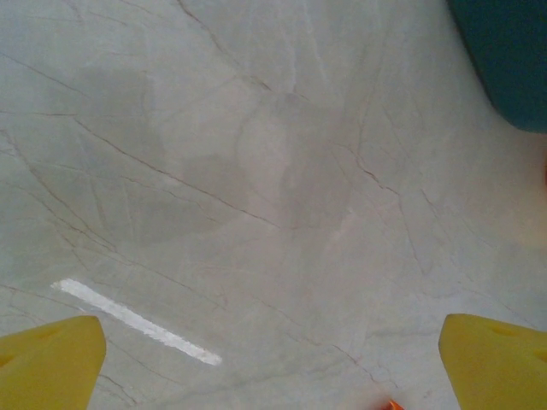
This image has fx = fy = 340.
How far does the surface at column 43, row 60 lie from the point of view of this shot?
About 0.101 m.
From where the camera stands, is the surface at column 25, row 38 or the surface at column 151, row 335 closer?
I'd say the surface at column 25, row 38.
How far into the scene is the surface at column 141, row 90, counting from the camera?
About 0.115 m from the camera.
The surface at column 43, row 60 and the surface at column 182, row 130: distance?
My estimate is 0.046 m.
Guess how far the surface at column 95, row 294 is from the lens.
Around 0.126 m.
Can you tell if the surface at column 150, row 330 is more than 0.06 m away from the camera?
Yes.
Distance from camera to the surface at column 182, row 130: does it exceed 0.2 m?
No.
